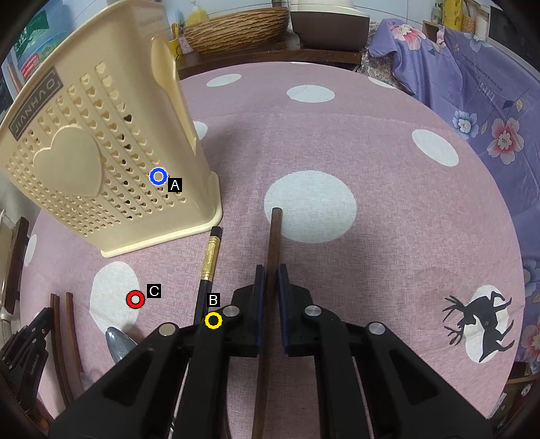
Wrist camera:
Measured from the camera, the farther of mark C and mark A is mark C.
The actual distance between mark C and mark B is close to 10.8 centimeters.
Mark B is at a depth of 6.7 centimeters.
